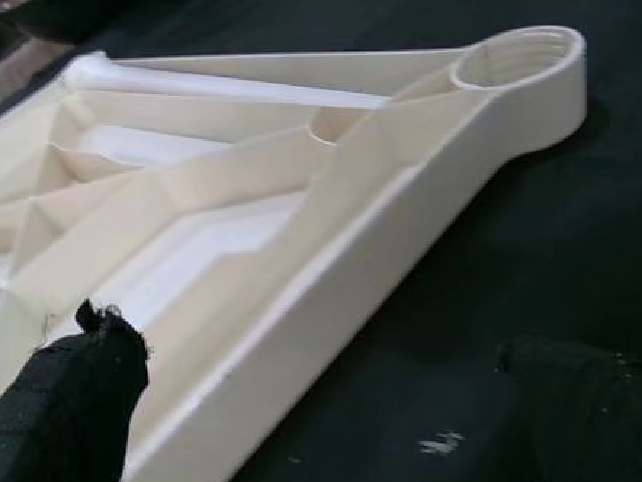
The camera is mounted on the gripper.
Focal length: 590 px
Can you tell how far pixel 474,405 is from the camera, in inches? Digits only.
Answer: 6.8
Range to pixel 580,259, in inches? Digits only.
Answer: 7.9
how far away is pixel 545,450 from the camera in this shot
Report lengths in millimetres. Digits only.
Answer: 90
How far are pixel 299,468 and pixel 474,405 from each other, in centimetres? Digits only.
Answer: 5.5
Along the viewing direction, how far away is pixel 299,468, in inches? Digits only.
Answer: 7.0
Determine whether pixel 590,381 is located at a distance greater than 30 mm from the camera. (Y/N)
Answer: Y
